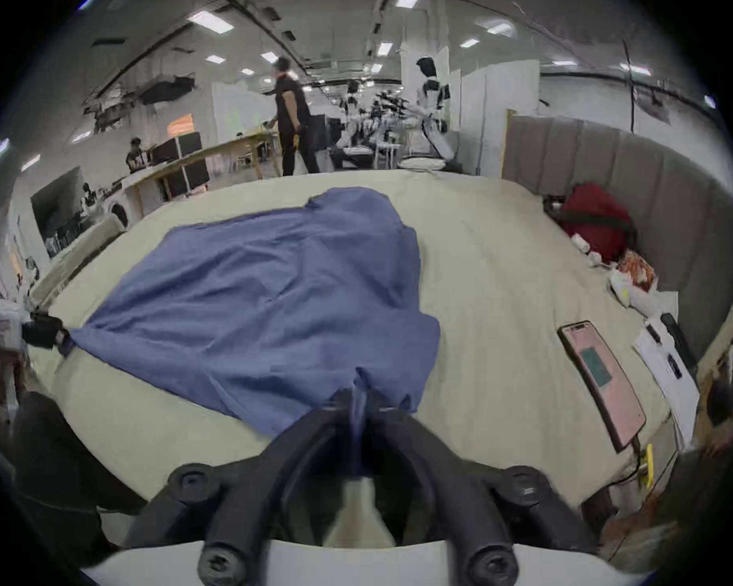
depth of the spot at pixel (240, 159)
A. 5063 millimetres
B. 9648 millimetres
A. 5063 millimetres
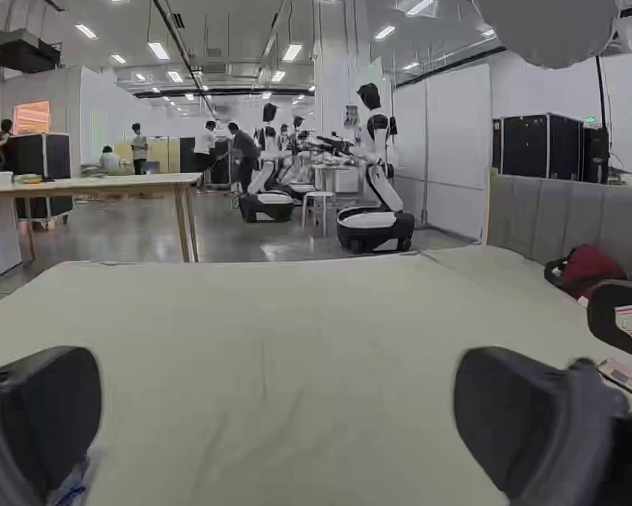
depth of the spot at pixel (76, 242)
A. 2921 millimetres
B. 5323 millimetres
A. 2921 millimetres
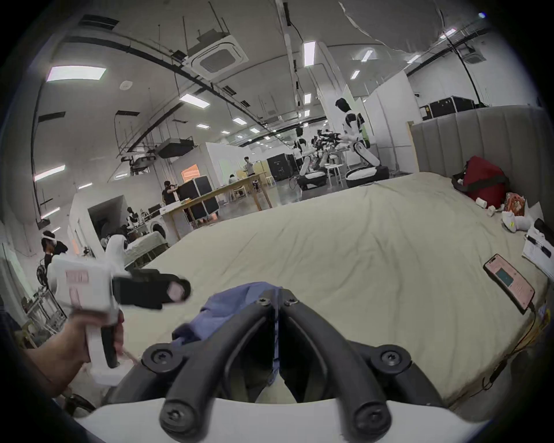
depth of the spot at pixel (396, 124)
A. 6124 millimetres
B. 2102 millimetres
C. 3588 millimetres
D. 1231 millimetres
B. 2102 millimetres
